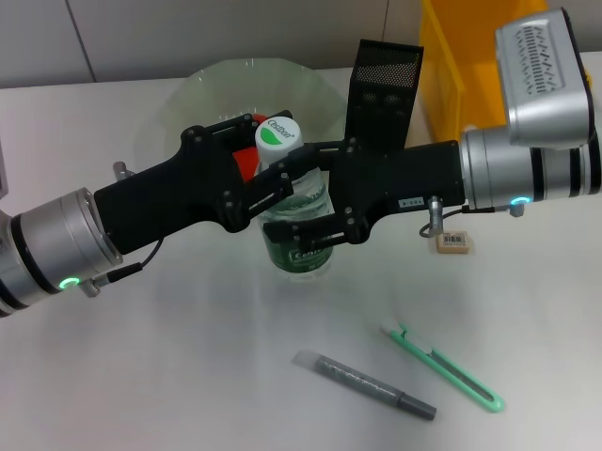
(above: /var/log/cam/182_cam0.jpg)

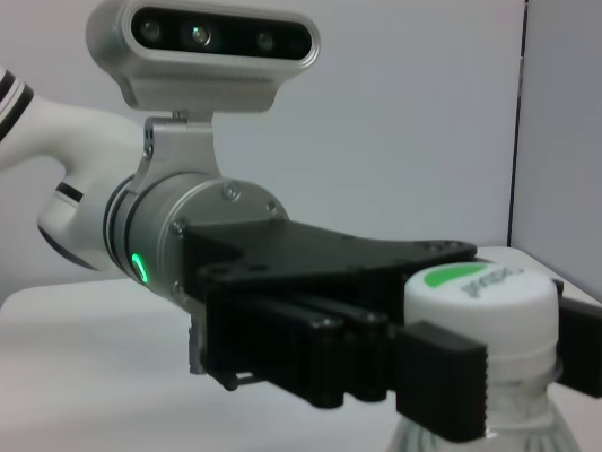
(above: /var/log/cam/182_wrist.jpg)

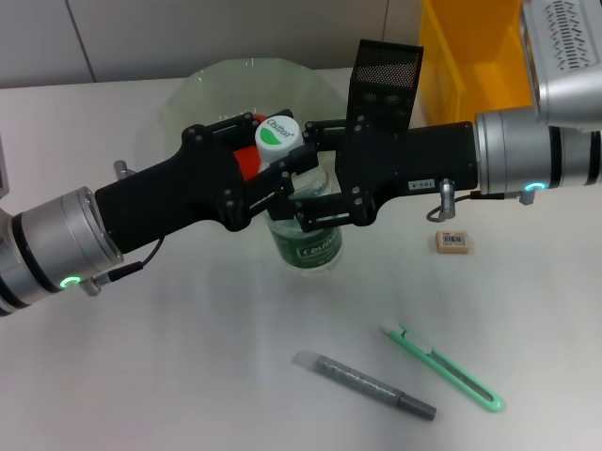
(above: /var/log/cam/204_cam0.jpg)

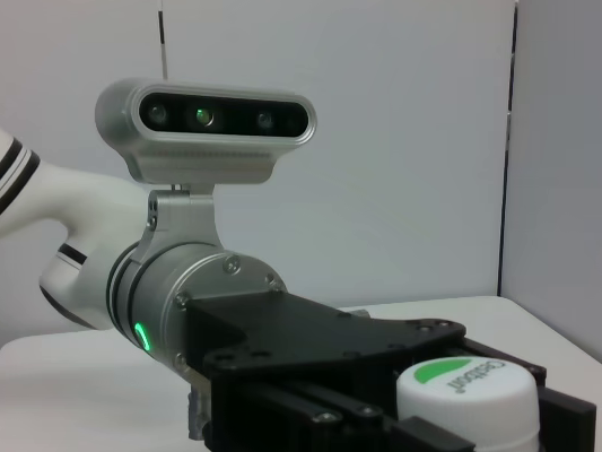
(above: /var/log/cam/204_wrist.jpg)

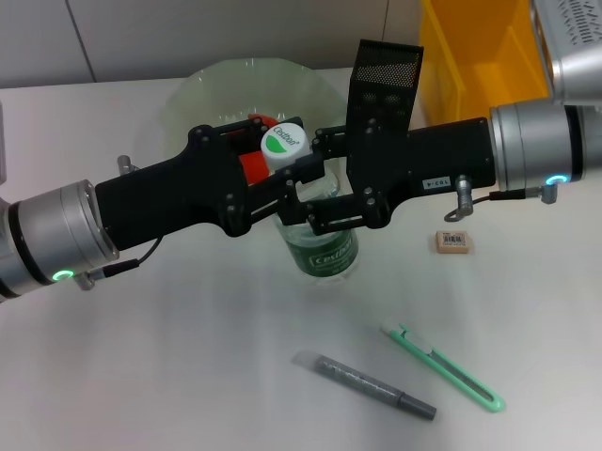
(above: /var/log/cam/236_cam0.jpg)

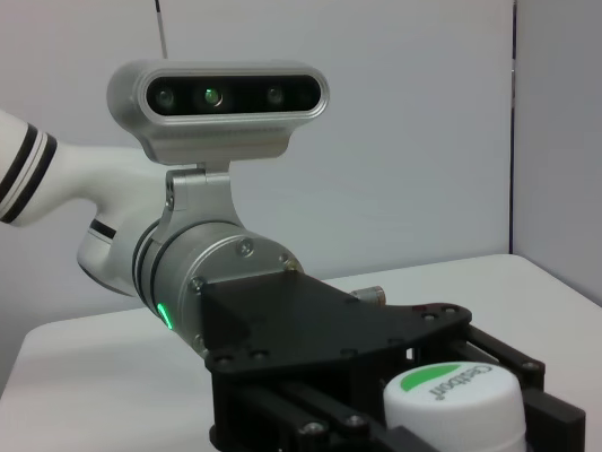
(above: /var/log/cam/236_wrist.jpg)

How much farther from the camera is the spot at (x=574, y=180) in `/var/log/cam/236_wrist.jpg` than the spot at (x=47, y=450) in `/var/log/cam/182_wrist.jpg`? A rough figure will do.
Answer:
10 in
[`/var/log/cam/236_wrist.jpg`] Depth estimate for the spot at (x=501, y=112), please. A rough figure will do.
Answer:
32 in
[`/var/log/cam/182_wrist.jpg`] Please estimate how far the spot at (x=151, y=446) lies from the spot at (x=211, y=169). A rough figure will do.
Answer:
10 in
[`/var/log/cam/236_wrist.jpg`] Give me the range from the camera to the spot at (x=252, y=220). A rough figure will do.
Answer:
32 in
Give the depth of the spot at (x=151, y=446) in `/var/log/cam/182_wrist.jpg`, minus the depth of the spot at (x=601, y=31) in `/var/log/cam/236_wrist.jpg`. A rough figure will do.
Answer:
-7 in
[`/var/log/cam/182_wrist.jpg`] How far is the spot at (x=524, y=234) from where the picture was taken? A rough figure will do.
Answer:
32 in
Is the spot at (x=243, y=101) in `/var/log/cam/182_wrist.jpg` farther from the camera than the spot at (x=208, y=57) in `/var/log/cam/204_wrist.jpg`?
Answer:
nope
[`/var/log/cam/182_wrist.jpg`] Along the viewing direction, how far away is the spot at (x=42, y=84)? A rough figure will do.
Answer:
28 in
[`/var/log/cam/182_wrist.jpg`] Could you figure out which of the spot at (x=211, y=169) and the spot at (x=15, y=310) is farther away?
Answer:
the spot at (x=15, y=310)
